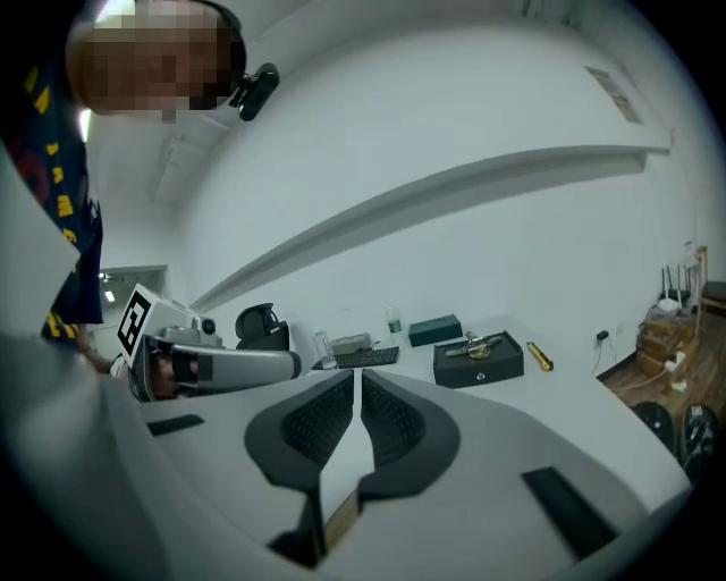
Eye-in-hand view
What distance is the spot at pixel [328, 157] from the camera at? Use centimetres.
80 centimetres.
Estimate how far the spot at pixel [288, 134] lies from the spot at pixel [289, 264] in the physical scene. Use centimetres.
91 centimetres.
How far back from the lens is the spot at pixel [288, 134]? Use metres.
0.87 metres.
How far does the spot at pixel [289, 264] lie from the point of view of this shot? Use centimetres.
112 centimetres.
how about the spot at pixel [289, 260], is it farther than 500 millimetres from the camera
Yes.
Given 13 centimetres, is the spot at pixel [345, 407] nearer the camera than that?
Yes.
